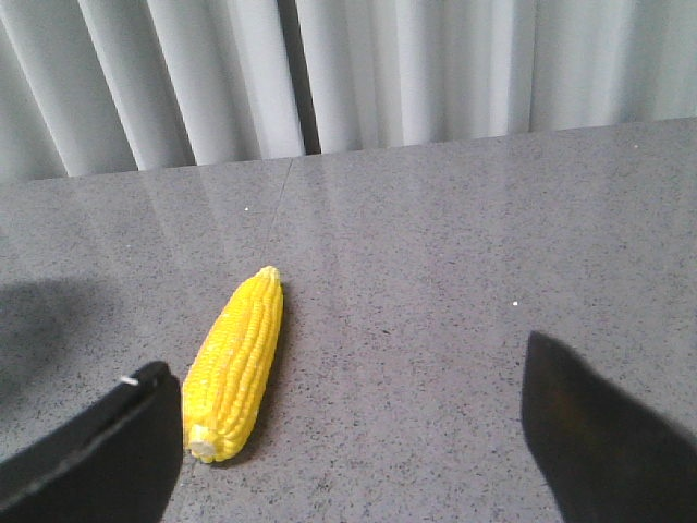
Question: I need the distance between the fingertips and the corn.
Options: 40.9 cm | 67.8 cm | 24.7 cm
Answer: 24.7 cm

